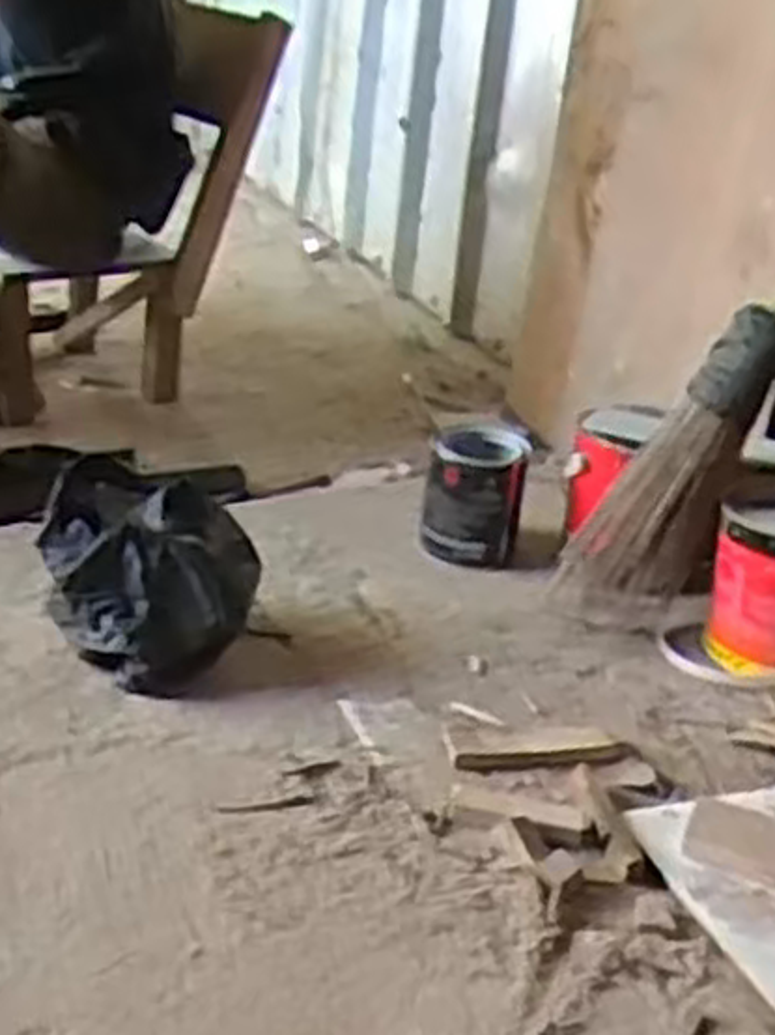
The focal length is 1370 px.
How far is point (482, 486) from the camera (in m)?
1.469
